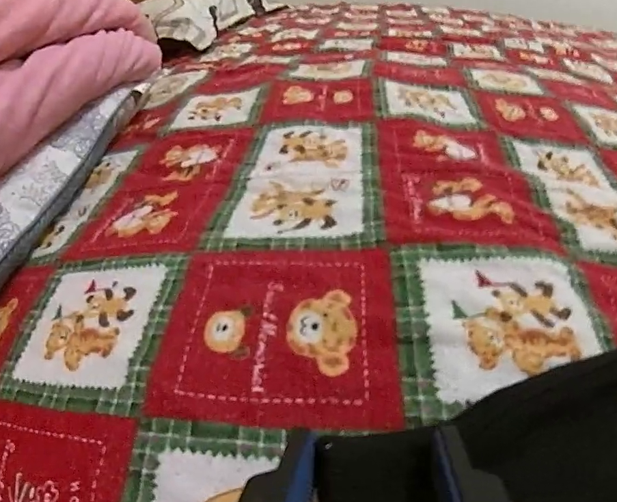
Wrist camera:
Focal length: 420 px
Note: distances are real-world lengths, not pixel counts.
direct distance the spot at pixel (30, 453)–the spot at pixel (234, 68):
47.0cm
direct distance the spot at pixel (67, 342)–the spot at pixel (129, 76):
30.3cm
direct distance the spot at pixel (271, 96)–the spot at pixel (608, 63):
66.1cm
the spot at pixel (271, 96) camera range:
38.7cm
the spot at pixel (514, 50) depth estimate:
57.5cm
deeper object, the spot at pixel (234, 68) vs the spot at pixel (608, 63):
the spot at pixel (608, 63)
